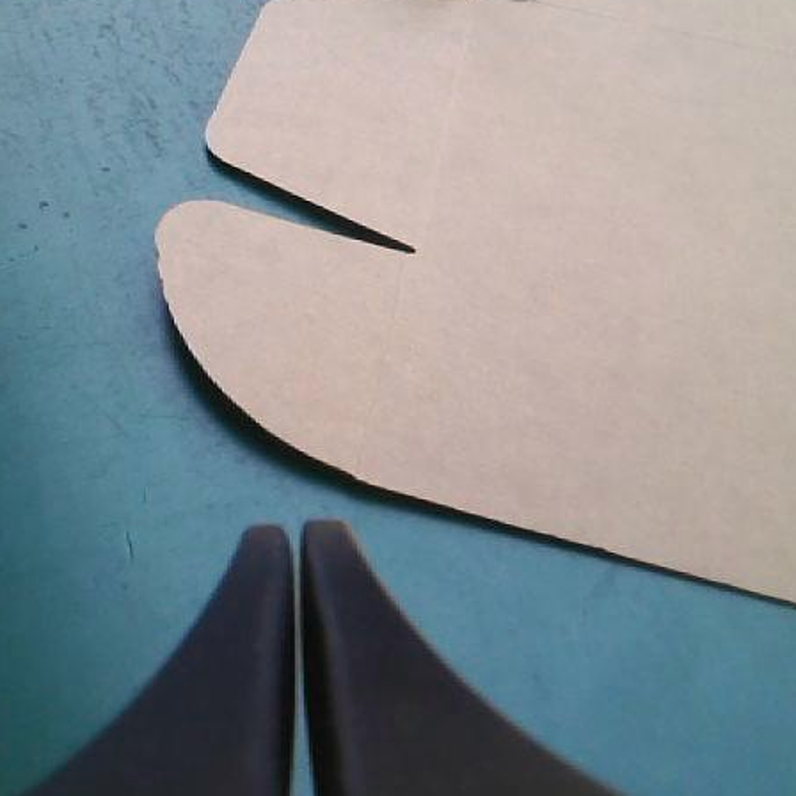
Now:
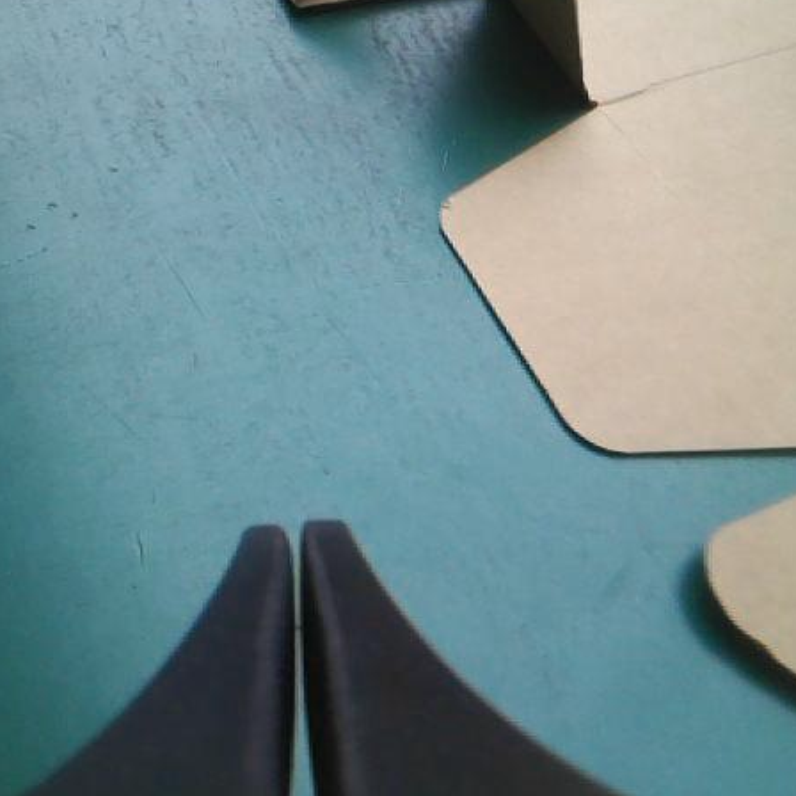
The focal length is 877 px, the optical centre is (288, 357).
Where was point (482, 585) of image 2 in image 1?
[472, 585]
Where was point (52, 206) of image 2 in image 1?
[43, 205]
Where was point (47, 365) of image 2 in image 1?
[37, 364]
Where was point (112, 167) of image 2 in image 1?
[104, 167]
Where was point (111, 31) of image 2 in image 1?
[104, 30]
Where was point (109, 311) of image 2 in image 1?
[100, 311]
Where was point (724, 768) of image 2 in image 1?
[711, 768]
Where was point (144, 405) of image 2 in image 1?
[135, 405]
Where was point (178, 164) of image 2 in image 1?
[170, 164]
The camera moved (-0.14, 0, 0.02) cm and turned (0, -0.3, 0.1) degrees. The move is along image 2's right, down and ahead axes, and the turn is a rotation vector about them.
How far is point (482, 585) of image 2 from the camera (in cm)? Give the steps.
Same point in image 1: (472, 585)
Lens distortion: small
With the camera's turn undone = (472, 585) rotated by (0, 0.3, -0.1) degrees = (477, 585)
Disparity in x = 477 - 482 = -5 px, too small to triangulate
Depth ≈ 26.7 cm
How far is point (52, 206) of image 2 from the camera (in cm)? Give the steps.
Same point in image 1: (43, 205)
Lens distortion: small
With the camera's turn undone = (43, 205) rotated by (0, 0.3, -0.1) degrees = (48, 206)
Disparity in x = 48 - 52 = -4 px, too small to triangulate
Depth ≈ 34.9 cm
